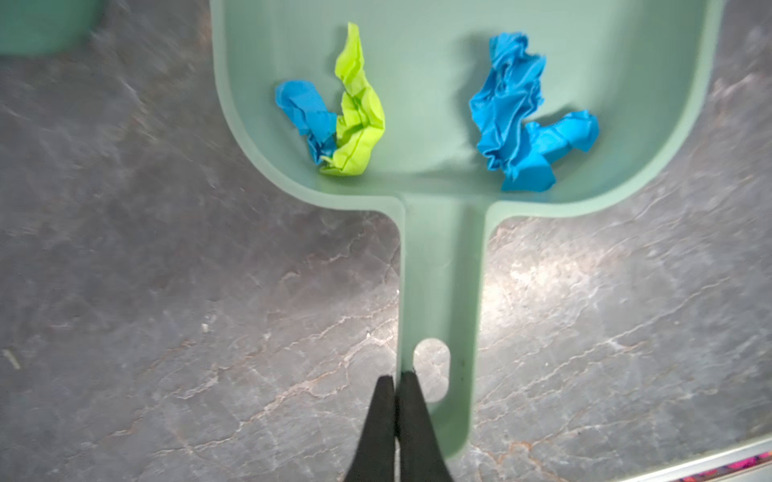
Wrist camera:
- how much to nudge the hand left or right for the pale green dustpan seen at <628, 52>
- 0.107 metres right
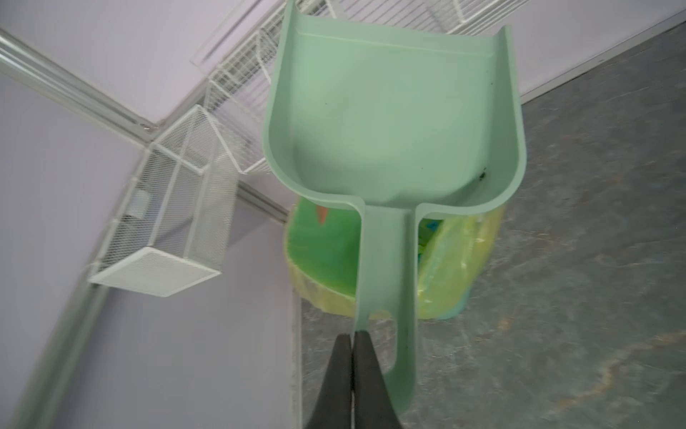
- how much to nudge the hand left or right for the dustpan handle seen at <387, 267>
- 0.017 metres right
